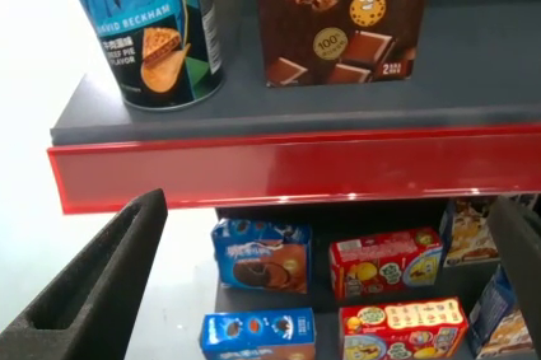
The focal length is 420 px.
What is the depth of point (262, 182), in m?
0.251
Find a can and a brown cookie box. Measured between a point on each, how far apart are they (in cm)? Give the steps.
Can: pixel (157, 31), depth: about 22.2 cm
Brown cookie box: pixel (295, 18), depth: about 22.5 cm
Difference in the image plane: about 7.5 cm
Depth difference = 22.5 - 22.2 = 0.3 cm
Straight-line distance = sqrt(difference in the image plane^2 + depth difference^2) = sqrt(7.5^2 + 0.3^2) = 7.5 cm
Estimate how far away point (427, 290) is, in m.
0.625
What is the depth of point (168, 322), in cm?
119.8
